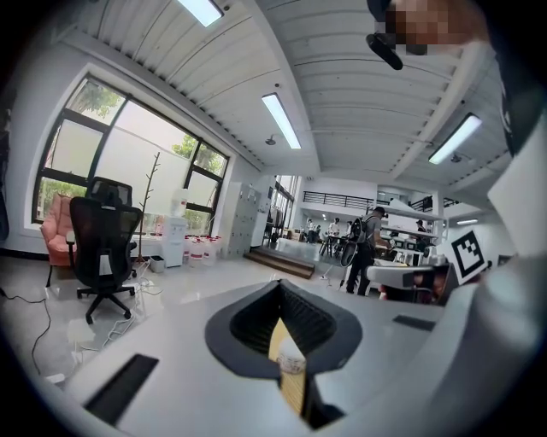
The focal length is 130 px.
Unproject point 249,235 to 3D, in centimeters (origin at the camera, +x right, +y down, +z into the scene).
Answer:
(-75.8, 52.1, 350.1)

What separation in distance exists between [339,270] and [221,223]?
3.442m

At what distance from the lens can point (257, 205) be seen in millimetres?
3639

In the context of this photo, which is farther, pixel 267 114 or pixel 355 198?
pixel 355 198

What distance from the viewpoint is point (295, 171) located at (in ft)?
12.435

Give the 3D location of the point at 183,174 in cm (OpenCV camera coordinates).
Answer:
(-196.9, -90.8, 230.1)

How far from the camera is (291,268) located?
2.920 m

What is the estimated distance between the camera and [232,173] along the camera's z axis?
3.203 meters

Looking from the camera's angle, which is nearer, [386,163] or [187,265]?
[187,265]

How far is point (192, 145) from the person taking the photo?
2.326m

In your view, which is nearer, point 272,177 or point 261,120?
point 261,120

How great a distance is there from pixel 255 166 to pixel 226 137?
136.1cm

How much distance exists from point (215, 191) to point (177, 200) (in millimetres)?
1454

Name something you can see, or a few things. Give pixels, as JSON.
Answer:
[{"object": "container", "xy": [292, 364]}]

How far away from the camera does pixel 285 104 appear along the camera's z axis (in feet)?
5.456

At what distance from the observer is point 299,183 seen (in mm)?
5442

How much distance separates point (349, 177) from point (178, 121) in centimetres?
426.3

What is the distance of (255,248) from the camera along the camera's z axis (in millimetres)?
3727
